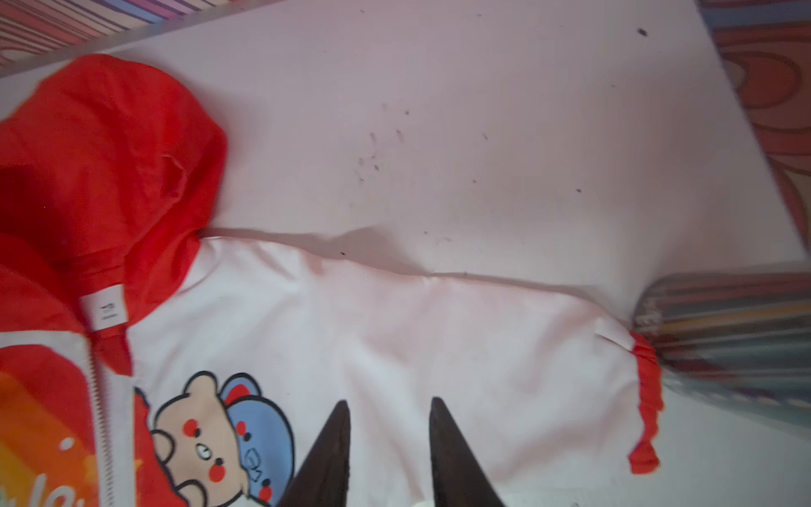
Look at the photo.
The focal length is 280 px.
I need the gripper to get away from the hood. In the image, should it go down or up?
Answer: Down.
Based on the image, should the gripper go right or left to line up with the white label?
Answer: Left.
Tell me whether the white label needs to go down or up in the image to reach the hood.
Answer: Up.
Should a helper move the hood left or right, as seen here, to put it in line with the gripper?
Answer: Right.
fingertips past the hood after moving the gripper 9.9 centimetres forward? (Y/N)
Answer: N.
